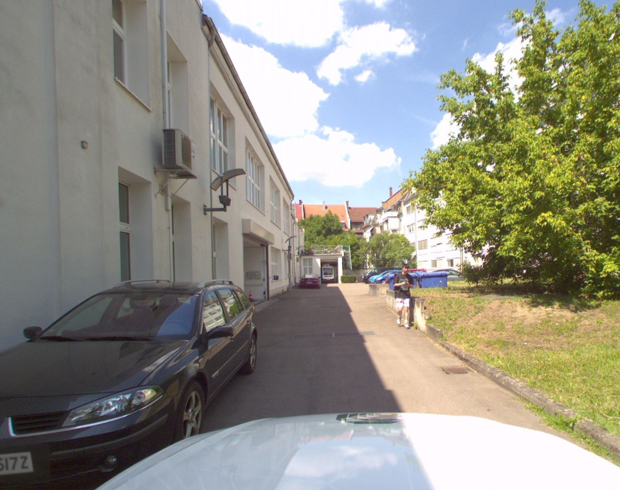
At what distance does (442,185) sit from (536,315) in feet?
17.4

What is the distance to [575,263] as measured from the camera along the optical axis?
898cm

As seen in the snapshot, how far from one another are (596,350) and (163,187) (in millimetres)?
8440

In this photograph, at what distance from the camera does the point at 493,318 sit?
7.66m

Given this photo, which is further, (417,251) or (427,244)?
(417,251)

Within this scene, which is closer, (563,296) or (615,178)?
(615,178)

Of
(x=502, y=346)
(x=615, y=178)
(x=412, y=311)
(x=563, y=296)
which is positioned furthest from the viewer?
(x=412, y=311)

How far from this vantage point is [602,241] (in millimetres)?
8769

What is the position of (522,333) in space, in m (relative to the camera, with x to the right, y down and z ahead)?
(4.10, 1.67, 6.64)

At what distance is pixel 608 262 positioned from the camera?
7491 mm

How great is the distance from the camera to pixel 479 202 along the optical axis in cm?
926

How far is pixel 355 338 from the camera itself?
868 cm

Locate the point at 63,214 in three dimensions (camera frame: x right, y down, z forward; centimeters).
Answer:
(-302, -35, 518)

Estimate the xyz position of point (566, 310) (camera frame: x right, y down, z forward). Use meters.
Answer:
(5.48, 1.37, 7.26)

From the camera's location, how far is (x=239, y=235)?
50.5ft

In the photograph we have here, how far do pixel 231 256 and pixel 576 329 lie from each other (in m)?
11.0

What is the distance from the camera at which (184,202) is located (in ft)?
31.6

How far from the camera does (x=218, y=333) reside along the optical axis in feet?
13.2

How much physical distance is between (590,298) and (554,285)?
1.07 meters

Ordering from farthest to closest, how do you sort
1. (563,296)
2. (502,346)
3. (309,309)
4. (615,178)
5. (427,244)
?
(427,244) > (309,309) > (563,296) > (615,178) > (502,346)

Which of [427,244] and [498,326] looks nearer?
[498,326]

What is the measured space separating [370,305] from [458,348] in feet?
31.7

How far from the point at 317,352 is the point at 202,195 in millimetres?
5716
